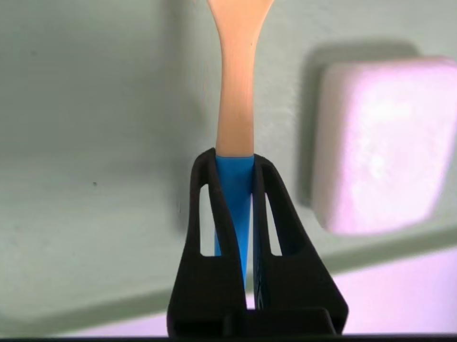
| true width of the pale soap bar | 65 millimetres. |
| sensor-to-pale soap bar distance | 133 millimetres. |
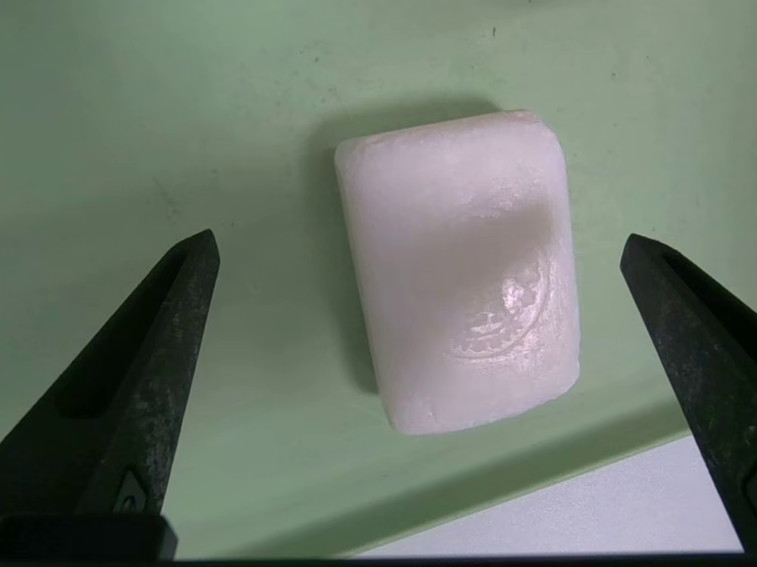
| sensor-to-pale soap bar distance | 140 millimetres. |
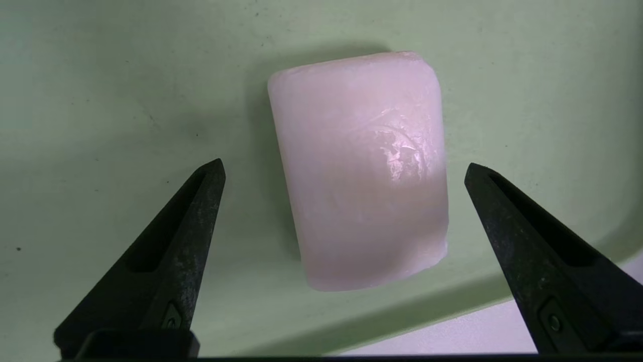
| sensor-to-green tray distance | 123 millimetres. |
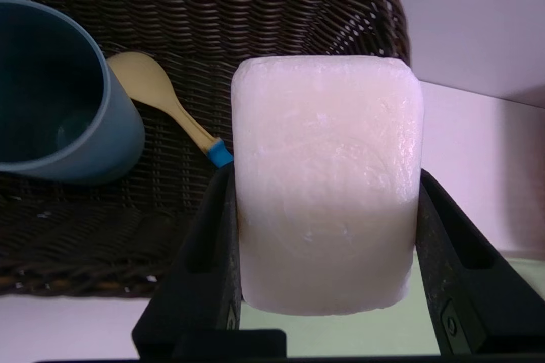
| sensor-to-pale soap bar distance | 103 millimetres. |
